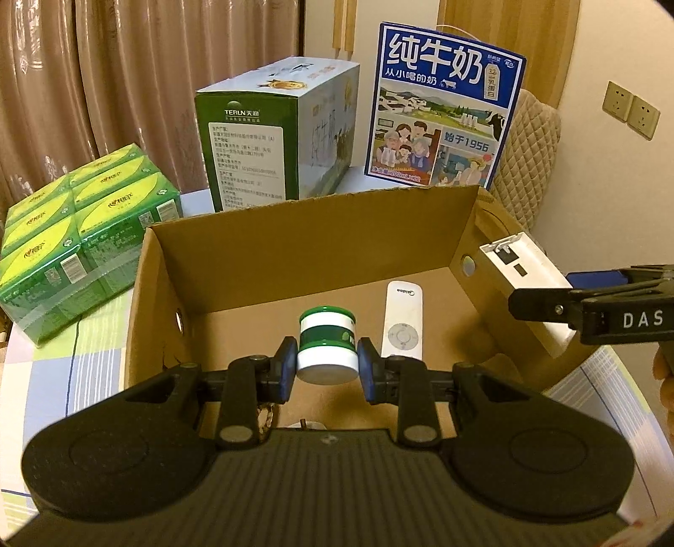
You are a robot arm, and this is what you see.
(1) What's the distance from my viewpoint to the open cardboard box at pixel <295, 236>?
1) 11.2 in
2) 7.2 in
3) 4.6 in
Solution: 1) 11.2 in
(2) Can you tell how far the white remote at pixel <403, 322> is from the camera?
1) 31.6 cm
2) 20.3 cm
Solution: 1) 31.6 cm
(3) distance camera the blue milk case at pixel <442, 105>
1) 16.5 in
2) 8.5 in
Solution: 1) 16.5 in
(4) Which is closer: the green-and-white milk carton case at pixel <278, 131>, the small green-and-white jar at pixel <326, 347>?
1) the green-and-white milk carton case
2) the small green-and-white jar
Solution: 2) the small green-and-white jar
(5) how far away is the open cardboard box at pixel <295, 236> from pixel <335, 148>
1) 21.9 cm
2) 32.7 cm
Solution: 1) 21.9 cm
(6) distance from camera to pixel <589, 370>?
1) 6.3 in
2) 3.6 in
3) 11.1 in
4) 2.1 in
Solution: 3) 11.1 in
